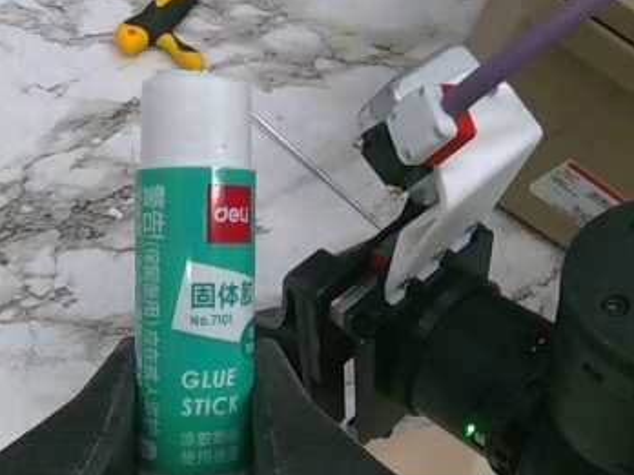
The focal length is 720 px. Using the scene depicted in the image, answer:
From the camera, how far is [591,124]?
0.40 meters

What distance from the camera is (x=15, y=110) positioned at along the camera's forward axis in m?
0.40

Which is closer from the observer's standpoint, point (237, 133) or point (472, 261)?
point (237, 133)

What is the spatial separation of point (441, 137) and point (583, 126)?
221 millimetres

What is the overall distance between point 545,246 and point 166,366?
1.461 feet

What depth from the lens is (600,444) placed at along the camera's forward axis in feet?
0.68

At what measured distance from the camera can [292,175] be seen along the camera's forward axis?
18.05 inches

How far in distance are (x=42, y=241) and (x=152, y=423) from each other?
315 millimetres

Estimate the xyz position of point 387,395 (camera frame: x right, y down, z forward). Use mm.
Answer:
(27, 62, 284)

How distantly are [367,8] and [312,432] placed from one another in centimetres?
49.0

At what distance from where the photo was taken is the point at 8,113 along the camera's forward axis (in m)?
0.40

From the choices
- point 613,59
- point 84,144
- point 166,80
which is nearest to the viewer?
point 166,80

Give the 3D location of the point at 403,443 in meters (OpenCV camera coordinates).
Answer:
(0.049, 0.119, 0.414)

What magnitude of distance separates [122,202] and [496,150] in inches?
9.52

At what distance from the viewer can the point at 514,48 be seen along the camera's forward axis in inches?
8.29

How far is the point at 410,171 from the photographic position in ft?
0.77

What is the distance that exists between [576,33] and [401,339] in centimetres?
17.7

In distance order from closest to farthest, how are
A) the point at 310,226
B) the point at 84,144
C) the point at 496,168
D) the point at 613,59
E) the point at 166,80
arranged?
1. the point at 166,80
2. the point at 496,168
3. the point at 613,59
4. the point at 84,144
5. the point at 310,226

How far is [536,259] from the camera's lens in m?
0.51

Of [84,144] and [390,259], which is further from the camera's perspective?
[84,144]

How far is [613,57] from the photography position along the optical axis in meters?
0.35

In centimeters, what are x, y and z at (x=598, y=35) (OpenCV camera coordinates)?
(12.7, -9.2, 34.3)

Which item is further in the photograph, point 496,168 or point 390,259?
point 390,259
